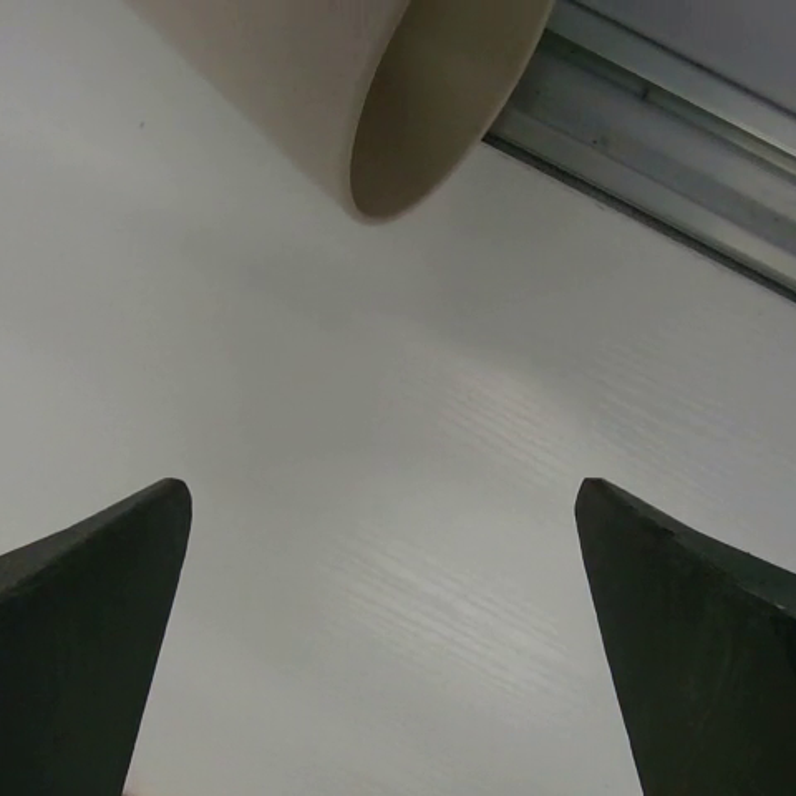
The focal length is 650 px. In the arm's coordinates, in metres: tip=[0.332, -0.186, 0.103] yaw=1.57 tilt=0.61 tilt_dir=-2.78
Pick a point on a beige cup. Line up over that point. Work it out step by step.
Beige cup: at (398, 83)
Spot straight below the gripper: (444, 388)
Error right in the picture: about -0.015 m
Error up in the picture: about 0.097 m
Picture right, in the arm's axes = (cos(yaw), sin(yaw)) = (cos(1.57), sin(1.57)) = (0.001, 1.000)
Picture up, in the arm's axes = (-sin(yaw), cos(yaw)) = (-1.000, 0.001)
Move = error right * picture right + error up * picture up = -0.015 * (0.001, 1.000) + 0.097 * (-1.000, 0.001) = (-0.097, -0.015) m
Goal = tip + move = (0.332, -0.186) + (-0.097, -0.015) = (0.235, -0.201) m
Length of the move = sqrt((-0.097)^2 + (-0.015)^2) = 0.098 m
Lined up before the move (within 0.02 m)? 0.098 >= 0.02, so no
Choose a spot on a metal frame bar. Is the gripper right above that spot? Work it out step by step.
Metal frame bar: at (730, 183)
Spot straight below the gripper: (444, 388)
Error right in the picture: about 0.084 m
Error up in the picture: about 0.070 m
Picture right, in the arm's axes = (cos(yaw), sin(yaw)) = (cos(1.57), sin(1.57)) = (0.001, 1.000)
Picture up, in the arm's axes = (-sin(yaw), cos(yaw)) = (-1.000, 0.001)
Move = error right * picture right + error up * picture up = 0.084 * (0.001, 1.000) + 0.070 * (-1.000, 0.001) = (-0.070, 0.084) m
Goal = tip + move = (0.332, -0.186) + (-0.070, 0.084) = (0.262, -0.102) m
Length of the move = sqrt((-0.070)^2 + 0.084^2) = 0.109 m
Lined up (within 0.02 m)? 0.109 >= 0.02, so no
